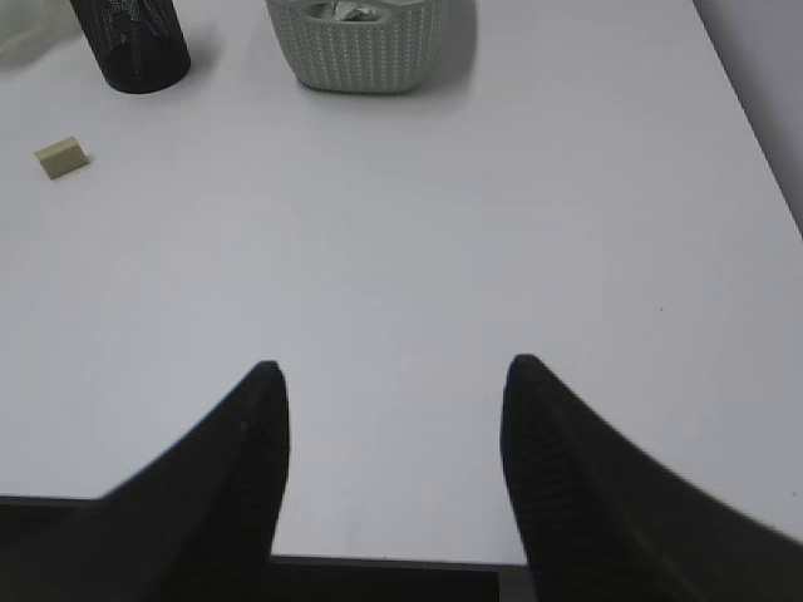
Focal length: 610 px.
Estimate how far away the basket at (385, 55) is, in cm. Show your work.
Actual size: about 12.8 cm
Opposite edges: (281, 47), (438, 47)
Size in the image = 438 - 281 = 157 px
Depth = focal length * actual size / size in the image = 610 * 12.8 / 157 = 49.7 cm
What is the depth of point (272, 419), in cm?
10.6
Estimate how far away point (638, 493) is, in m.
0.075
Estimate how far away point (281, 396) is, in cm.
11.3
